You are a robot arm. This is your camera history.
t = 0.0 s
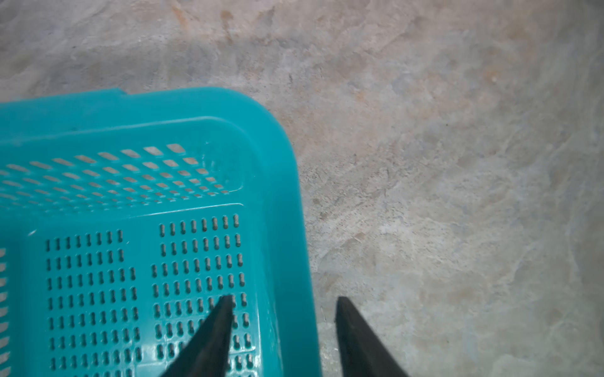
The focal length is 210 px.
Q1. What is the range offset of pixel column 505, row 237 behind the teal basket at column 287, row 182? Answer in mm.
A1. About 88 millimeters

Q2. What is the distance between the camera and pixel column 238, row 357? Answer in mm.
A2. About 166 millimeters

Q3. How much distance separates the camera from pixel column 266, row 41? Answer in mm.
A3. About 185 millimeters

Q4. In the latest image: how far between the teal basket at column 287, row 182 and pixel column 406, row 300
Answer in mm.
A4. About 156 millimeters

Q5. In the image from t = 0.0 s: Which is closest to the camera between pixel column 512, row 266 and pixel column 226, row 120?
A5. Pixel column 226, row 120

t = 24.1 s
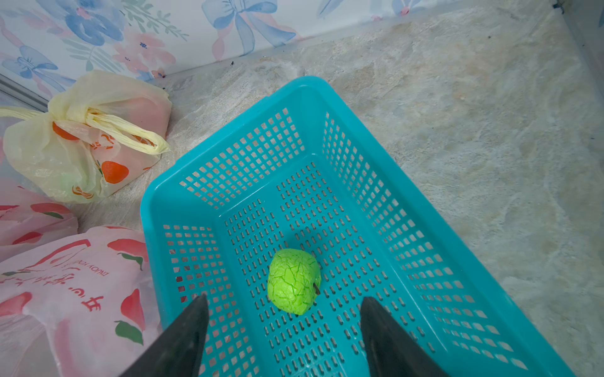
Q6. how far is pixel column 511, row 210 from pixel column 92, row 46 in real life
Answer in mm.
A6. About 791 millimeters

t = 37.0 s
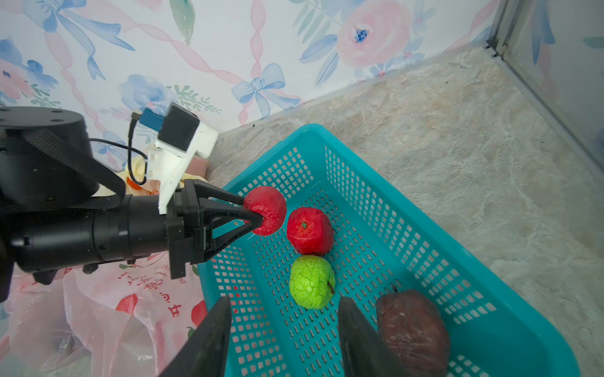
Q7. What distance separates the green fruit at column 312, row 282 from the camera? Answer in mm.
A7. About 278 millimeters

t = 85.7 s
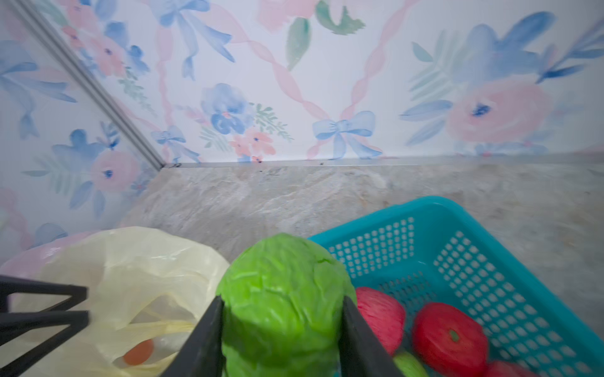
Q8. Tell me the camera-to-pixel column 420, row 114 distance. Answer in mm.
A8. About 427 millimeters

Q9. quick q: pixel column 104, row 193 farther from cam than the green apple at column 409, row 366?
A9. Yes

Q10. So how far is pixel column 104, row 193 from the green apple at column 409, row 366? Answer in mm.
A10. About 830 millimeters

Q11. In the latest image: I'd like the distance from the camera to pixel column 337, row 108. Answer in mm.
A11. About 473 millimeters

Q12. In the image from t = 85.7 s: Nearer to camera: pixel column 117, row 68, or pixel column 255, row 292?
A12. Pixel column 255, row 292

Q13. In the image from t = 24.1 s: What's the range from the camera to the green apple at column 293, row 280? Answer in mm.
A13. About 227 millimeters

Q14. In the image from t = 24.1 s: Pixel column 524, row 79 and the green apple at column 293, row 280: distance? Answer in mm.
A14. About 390 millimeters

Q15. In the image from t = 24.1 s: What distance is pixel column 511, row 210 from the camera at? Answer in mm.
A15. About 244 millimeters

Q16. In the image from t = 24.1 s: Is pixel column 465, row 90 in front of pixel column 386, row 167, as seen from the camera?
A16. No

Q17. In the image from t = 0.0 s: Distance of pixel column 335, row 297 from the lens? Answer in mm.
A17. About 173 millimeters

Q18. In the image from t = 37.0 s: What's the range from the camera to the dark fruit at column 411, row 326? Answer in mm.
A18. About 218 millimeters

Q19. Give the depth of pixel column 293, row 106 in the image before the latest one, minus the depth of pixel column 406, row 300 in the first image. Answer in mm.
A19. 398 millimeters

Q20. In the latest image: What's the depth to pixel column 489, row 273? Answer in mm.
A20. About 245 millimeters

